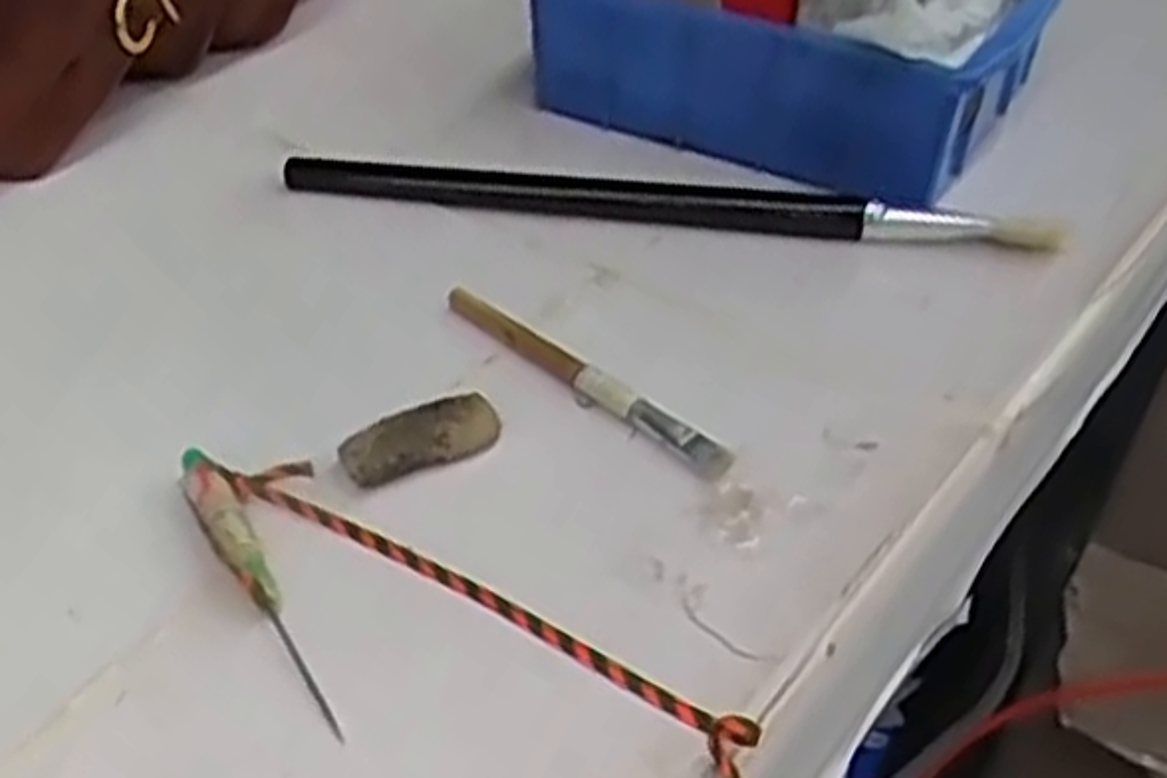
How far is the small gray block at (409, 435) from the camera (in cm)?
44.0
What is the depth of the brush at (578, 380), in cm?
46.4
